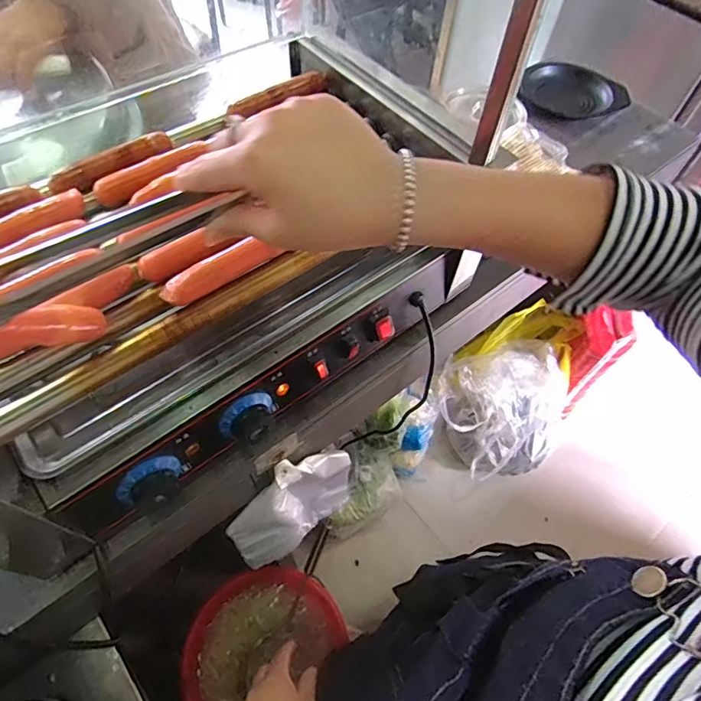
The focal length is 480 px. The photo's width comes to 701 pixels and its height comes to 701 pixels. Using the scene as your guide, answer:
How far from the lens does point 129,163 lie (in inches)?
18.74

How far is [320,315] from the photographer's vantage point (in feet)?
1.59

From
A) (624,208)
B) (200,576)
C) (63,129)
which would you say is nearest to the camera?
(624,208)

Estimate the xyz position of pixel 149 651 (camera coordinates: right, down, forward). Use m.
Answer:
(-0.359, 0.538, 0.864)

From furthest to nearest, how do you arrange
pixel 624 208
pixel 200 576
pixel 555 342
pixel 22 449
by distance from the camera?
pixel 555 342 → pixel 200 576 → pixel 22 449 → pixel 624 208

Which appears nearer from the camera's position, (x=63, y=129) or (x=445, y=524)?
(x=63, y=129)

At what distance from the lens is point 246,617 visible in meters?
1.01

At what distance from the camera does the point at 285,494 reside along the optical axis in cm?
64.7

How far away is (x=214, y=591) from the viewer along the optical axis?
100.7 centimetres

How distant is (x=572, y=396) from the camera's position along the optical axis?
4.626 feet

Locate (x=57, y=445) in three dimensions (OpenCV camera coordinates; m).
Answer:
(-0.252, 0.082, 0.414)

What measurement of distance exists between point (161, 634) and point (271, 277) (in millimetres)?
805

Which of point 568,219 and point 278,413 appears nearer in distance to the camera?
point 568,219

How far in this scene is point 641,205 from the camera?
0.28m

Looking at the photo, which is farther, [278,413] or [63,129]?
[63,129]

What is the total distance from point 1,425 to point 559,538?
1.36 m

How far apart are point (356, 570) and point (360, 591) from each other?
0.162 ft

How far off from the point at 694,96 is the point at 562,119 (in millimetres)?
787

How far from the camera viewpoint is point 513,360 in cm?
126.1

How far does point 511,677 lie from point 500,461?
112.2 centimetres

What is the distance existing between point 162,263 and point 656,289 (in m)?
0.37

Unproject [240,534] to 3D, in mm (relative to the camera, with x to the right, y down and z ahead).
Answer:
(-150, 251, 660)

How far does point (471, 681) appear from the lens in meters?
0.25
